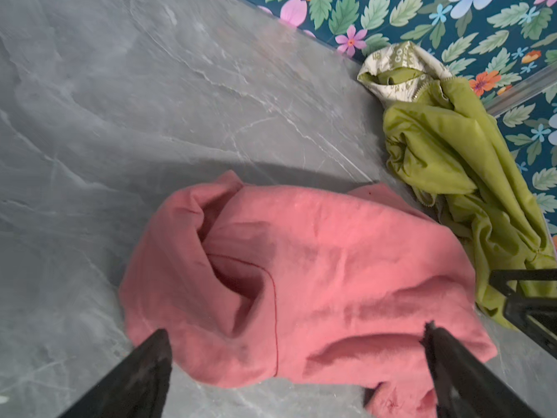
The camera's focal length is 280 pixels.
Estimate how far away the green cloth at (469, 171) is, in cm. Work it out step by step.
Physical size ≈ 15.8 cm
Opposite edges: (422, 202), (507, 147)
Size in the image = √((507 − 422)² + (202 − 147)²) = 101 px
Distance from the camera = focal length × physical size / size in the image = 280 × 15.8 / 101 = 43.8 cm
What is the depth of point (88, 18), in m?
0.255
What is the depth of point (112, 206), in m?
0.213
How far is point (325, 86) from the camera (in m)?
0.427
